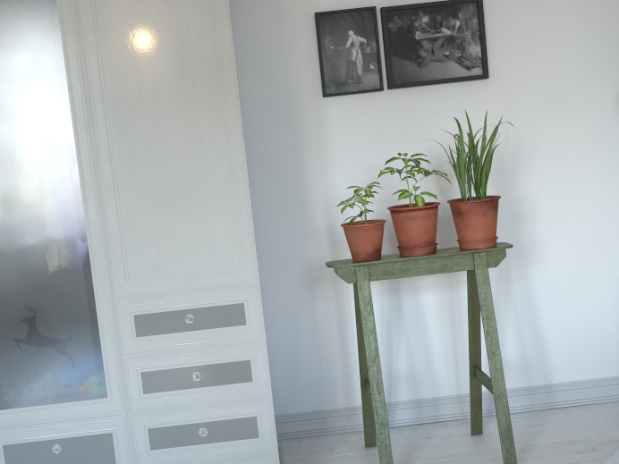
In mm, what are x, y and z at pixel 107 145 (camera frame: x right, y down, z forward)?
(-642, -276, 2492)

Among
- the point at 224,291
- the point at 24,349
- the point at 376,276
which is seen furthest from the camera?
the point at 24,349

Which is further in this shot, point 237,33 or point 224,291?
point 237,33

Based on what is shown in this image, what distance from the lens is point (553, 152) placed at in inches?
133

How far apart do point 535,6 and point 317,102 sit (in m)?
0.98

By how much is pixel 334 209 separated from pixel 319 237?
0.43 ft

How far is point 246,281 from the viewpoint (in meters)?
2.57

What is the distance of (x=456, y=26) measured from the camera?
10.7ft

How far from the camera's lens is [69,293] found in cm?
500

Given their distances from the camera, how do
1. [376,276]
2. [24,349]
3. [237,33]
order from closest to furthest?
[376,276]
[237,33]
[24,349]

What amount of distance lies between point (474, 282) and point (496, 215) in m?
0.28

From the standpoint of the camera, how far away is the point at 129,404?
8.43 feet

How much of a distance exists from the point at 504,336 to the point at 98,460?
5.80ft

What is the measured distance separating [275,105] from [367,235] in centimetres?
78

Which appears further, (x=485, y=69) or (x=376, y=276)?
(x=485, y=69)

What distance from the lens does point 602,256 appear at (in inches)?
135

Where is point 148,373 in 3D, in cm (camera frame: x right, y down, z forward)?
(-53, 46, 257)

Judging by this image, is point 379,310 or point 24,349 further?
point 24,349

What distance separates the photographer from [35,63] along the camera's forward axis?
5.13 m

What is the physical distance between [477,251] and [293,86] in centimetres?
103

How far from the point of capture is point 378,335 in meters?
3.38

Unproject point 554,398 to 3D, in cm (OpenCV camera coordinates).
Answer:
(103, 70, 343)

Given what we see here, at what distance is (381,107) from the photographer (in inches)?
130
